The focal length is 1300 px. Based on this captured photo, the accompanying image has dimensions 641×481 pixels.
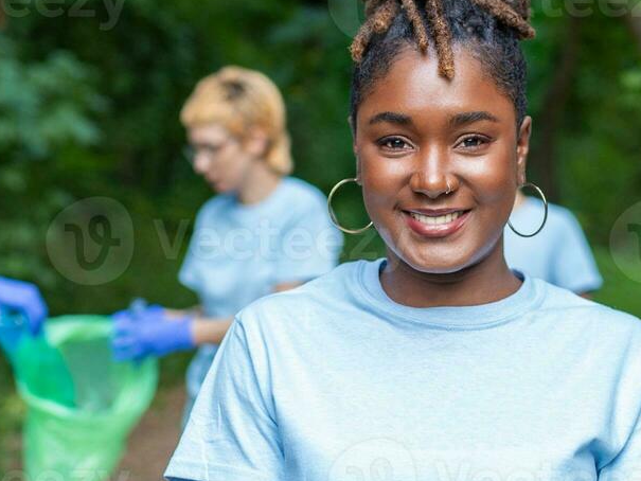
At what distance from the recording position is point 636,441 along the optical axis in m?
1.48

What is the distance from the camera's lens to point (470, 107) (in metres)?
1.50

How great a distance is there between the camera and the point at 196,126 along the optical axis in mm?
3291

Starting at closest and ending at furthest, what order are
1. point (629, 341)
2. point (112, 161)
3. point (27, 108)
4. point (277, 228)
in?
1. point (629, 341)
2. point (277, 228)
3. point (27, 108)
4. point (112, 161)

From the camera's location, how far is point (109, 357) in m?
3.69

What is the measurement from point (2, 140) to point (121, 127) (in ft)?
17.3

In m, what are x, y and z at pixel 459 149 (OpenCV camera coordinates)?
(0.16, -0.11, 1.51)

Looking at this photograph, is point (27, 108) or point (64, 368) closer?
point (64, 368)

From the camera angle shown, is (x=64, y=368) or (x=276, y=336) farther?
(x=64, y=368)

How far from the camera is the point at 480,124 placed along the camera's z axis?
151cm

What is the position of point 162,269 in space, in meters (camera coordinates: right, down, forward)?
(-1.39, 0.26, 11.72)

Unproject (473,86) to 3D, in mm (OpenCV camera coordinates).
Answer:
(177, -178, 1494)

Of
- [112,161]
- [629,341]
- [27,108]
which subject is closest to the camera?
[629,341]

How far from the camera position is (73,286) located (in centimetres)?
968

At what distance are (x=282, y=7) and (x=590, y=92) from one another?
4.91 meters

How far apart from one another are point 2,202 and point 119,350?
4.98 m

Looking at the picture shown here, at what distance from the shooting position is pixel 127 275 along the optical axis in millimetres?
11116

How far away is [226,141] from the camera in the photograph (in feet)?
10.7

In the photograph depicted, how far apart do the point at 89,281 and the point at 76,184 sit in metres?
0.76

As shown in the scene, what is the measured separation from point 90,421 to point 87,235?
292 inches

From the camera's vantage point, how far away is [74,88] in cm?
789

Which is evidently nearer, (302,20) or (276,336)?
(276,336)

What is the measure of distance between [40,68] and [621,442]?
22.5 ft
